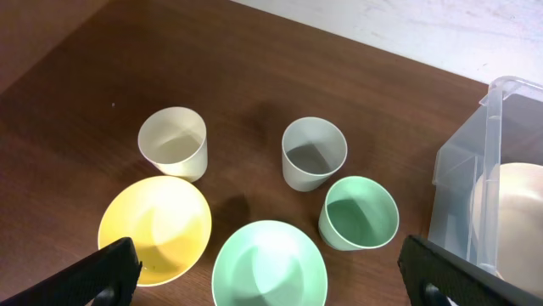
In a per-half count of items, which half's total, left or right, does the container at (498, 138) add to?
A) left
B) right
B) right
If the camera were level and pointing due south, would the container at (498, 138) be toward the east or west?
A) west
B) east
A) west
